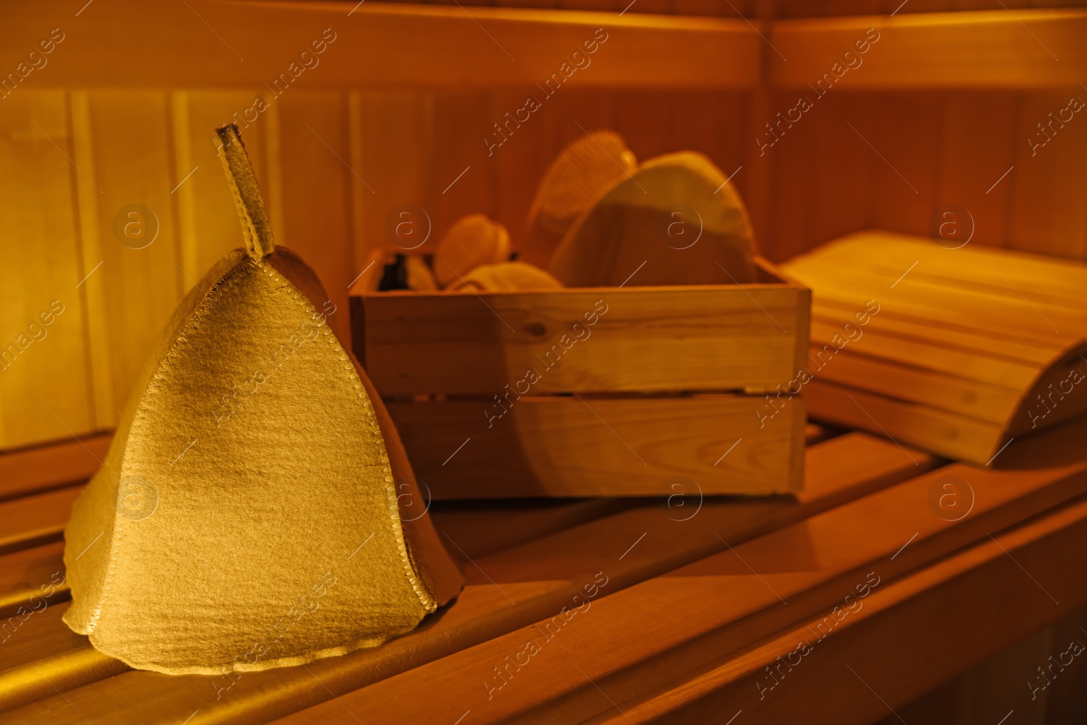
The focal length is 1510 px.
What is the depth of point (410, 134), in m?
1.419
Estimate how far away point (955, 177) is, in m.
1.626
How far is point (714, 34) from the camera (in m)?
1.585
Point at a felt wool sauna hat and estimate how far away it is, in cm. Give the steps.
Position in the image: (251, 483)
Opposite edges: (234, 130), (242, 670)
Span in the image = √((242 − 234)² + (670 − 130)²) = 540 px
True span ≈ 33.9 cm
Depth = focal length × true span / span in the image = 1510 × 33.9 / 540 = 94.8 cm
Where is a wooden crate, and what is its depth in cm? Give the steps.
Position in the image: (592, 387)
Opposite edges: (371, 377), (802, 400)
Span in the image = √((802 − 371)² + (400 − 377)²) = 432 px
True span ≈ 32.2 cm
Depth = focal length × true span / span in the image = 1510 × 32.2 / 432 = 112.6 cm
